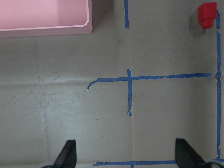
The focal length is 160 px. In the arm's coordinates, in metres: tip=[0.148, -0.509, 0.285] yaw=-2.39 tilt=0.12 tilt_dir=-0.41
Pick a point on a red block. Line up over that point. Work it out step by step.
Red block: pixel (207, 14)
Going straight down, the gripper lands at: (122, 104)
Error right in the picture ≈ 0.213 m
Error up in the picture ≈ 0.220 m
Picture right, in the arm's axes = (cos(yaw), sin(yaw)) = (cos(-2.39), sin(-2.39)) = (-0.731, -0.683)
Picture up, in the arm's axes = (-sin(yaw), cos(yaw)) = (0.683, -0.731)
Move = error right * picture right + error up * picture up = 0.213 * (-0.731, -0.683) + 0.220 * (0.683, -0.731) = (-0.005, -0.306) m
Target = tip + move = (0.148, -0.509) + (-0.005, -0.306) = (0.143, -0.815) m
Distance to move = sqrt((-0.005)^2 + (-0.306)^2) = 0.306 m
Lined up already (within 0.02 m)? 0.306 >= 0.02, so no
